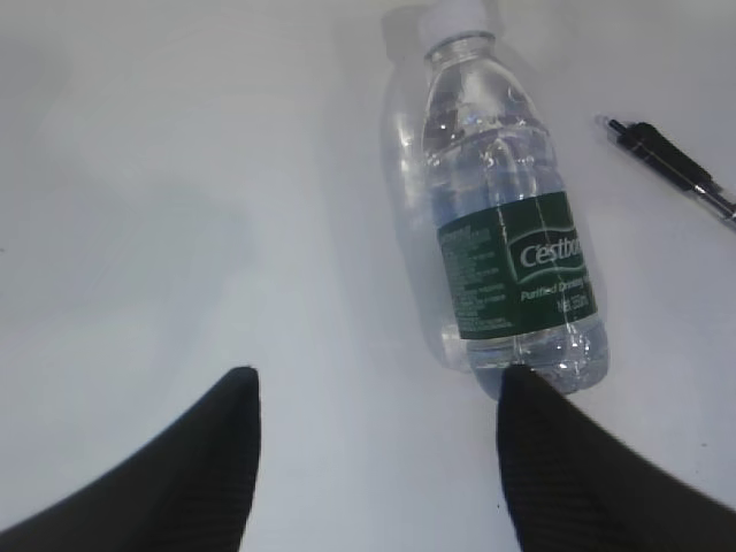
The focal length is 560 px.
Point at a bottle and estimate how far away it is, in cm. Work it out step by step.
Location: (507, 235)
Endpoints: (434, 217), (561, 181)
Size in pixels = √((561 − 434)² + (217 − 181)²) = 132 px
Physical size ≈ 5.6 cm
Distance = focal length × physical size / size in pixels = 560 × 5.6 / 132 = 23.8 cm
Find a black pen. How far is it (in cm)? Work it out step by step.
Location: (639, 138)
Endpoints: (667, 179), (685, 155)
Size in pixels = √((685 − 667)² + (179 − 155)²) = 30 px
Physical size ≈ 1.4 cm
Distance = focal length × physical size / size in pixels = 560 × 1.4 / 30 = 26.1 cm
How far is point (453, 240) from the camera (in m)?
0.245
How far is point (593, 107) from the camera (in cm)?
29.0
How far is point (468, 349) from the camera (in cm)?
25.6
